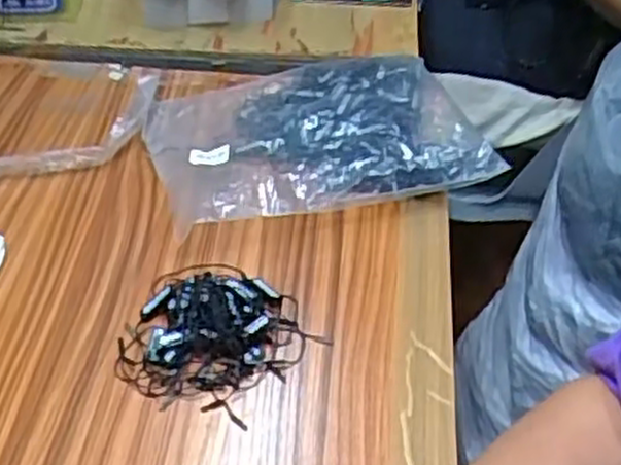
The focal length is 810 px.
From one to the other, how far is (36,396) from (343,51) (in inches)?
17.15

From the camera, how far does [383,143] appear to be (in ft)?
2.003

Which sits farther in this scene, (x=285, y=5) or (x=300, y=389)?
(x=285, y=5)

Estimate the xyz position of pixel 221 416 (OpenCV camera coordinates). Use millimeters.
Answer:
(-53, 109, 479)

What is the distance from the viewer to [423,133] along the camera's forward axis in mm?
619

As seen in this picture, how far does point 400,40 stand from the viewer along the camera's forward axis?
2.597ft

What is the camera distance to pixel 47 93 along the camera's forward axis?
71.7 cm

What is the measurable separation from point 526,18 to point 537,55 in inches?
2.31

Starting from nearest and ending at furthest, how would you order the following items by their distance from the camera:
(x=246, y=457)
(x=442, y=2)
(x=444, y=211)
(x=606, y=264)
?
(x=246, y=457)
(x=444, y=211)
(x=606, y=264)
(x=442, y=2)

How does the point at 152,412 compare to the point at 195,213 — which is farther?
the point at 195,213

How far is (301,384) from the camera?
1.631 ft

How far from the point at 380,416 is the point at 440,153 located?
0.215 m

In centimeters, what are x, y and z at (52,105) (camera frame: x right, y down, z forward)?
(-22.4, -11.0, 70.4)

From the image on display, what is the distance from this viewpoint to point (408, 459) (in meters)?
0.459

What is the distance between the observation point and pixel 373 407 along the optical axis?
489 millimetres

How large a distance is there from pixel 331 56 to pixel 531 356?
45.9cm

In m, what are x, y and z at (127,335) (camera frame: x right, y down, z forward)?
(-0.118, 0.067, 0.520)

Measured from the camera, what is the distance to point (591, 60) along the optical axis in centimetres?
120.8

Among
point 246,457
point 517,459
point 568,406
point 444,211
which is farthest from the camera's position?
point 444,211

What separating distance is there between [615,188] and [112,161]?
1.560ft

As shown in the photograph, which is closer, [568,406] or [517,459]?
[517,459]

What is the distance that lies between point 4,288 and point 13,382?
3.11 inches

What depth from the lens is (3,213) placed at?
0.602 meters
